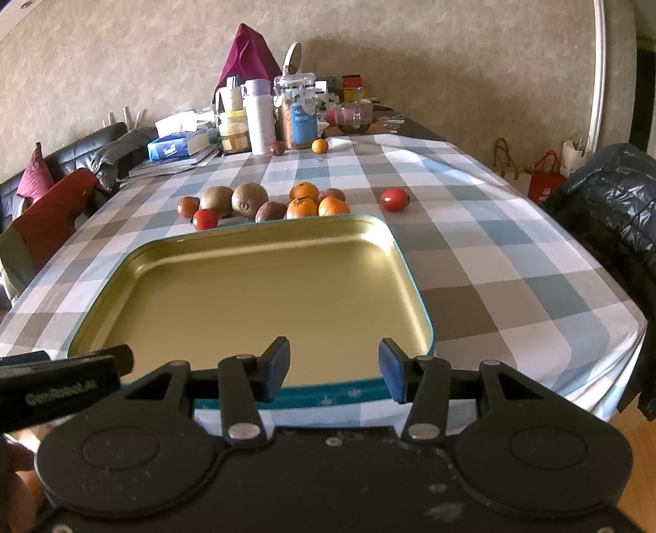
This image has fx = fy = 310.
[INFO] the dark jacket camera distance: 612 mm
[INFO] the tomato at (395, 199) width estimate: 35 mm
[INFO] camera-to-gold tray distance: 292 mm
